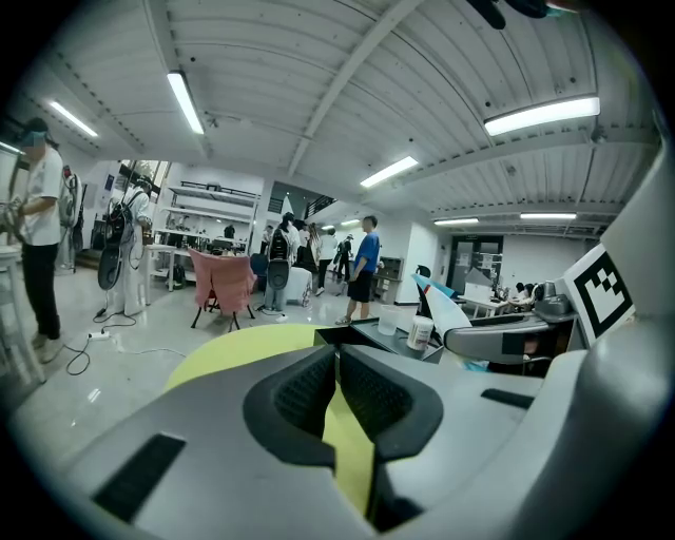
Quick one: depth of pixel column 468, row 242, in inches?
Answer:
Roughly 178.8 inches from the viewpoint.
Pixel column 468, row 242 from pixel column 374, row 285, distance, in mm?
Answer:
They're about 3637 millimetres apart.
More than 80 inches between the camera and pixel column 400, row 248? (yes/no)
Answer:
Yes
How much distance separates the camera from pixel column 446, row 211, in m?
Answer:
4.057 metres.
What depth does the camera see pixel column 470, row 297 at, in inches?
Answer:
Approximately 79.4 inches.
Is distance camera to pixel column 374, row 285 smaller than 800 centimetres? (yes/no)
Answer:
Yes
